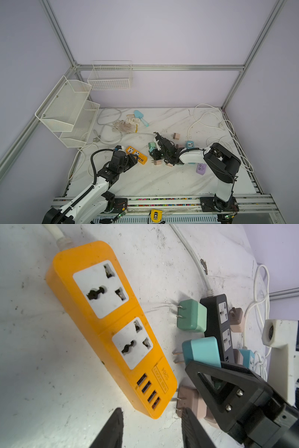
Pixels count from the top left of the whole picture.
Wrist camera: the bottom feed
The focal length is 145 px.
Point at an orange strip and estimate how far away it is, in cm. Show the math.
Position in the image: (108, 324)
Edges: (68, 248), (170, 401)
Size in the image = √((170 - 68)² + (401 - 248)²) = 184 px
Actual size ≈ 15.9 cm
Distance from the camera = focal length × actual size / size in the image = 145 × 15.9 / 184 = 12.5 cm
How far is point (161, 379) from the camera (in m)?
0.156
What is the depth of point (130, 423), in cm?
16.3
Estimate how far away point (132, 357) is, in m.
0.131
